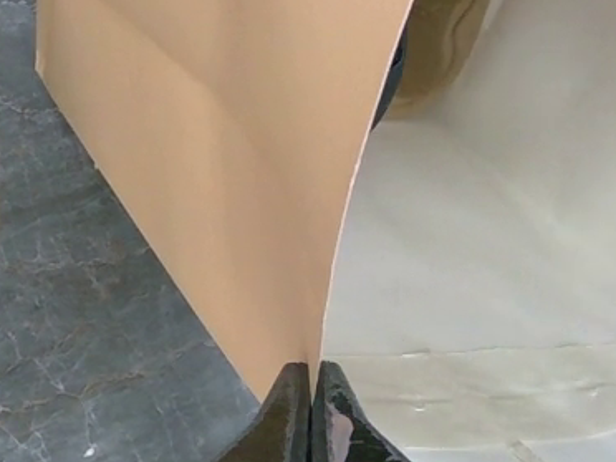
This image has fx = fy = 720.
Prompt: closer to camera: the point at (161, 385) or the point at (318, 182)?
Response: Going with the point at (318, 182).

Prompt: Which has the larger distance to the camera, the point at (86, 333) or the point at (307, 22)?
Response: That would be the point at (86, 333).

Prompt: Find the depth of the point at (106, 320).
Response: The point at (106, 320) sits about 332 millimeters away.

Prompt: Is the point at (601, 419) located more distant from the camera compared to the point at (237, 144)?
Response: Yes

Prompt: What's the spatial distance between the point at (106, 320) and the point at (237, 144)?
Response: 204 millimeters

